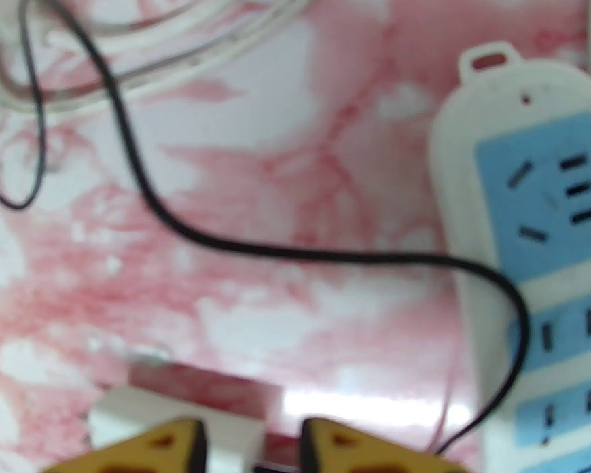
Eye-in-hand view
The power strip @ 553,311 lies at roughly 9.4 centimeters from the camera.
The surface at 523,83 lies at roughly 8.7 centimeters from the camera.
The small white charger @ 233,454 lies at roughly 12.3 centimeters from the camera.
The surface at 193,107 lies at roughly 13.8 centimeters from the camera.
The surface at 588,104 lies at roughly 8.4 centimeters from the camera.
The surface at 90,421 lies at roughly 13.8 centimeters from the camera.
